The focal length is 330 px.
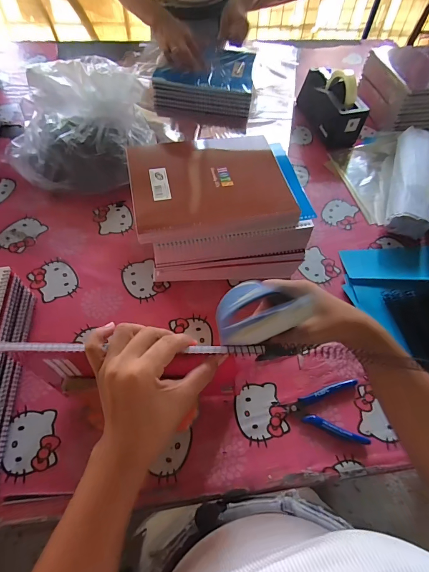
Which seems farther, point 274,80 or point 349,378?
point 274,80

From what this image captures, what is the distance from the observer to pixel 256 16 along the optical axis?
5.165 feet

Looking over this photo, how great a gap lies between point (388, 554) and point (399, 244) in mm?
585

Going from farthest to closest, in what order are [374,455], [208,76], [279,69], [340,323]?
[279,69]
[208,76]
[374,455]
[340,323]

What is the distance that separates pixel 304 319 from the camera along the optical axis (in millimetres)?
337

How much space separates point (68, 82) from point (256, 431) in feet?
2.307

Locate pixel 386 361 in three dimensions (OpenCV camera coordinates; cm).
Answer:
(17.6, 7.8, 33.5)

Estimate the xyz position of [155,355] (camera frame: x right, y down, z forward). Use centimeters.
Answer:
(-5.0, 5.9, 27.5)

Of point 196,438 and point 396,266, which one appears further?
point 396,266

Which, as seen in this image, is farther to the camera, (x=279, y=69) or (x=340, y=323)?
(x=279, y=69)

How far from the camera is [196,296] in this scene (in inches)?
22.68

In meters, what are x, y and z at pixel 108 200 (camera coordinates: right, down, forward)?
(-0.219, -0.177, 0.674)

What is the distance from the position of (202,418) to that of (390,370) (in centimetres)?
26.0

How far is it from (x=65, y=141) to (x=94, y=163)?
0.062 meters

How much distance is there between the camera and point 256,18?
1578mm

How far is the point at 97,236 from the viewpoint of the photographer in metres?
0.630

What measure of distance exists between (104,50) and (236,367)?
168.1 centimetres

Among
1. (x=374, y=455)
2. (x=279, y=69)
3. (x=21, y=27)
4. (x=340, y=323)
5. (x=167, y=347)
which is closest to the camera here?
(x=167, y=347)

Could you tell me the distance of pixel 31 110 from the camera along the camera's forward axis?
2.298 feet

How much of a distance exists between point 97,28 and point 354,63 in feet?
3.782

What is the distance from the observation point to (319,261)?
24.61 inches

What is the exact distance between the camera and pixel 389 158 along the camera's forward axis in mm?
817

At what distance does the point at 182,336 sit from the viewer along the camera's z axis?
0.989 feet
